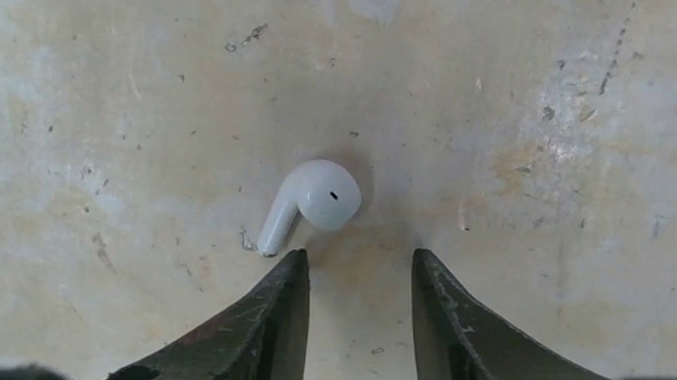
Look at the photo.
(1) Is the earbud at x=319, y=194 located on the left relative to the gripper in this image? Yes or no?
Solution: Yes.
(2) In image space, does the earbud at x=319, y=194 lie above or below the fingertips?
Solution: The earbud at x=319, y=194 appears above the fingertips in the image.
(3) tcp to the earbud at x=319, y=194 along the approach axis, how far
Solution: Close to 11 mm.
